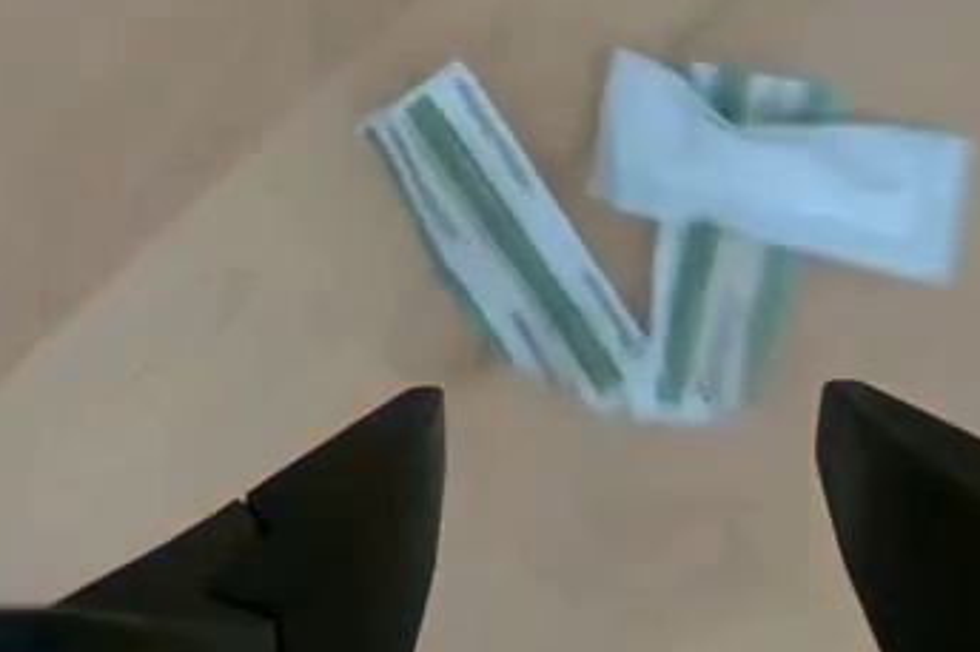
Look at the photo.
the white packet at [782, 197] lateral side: right
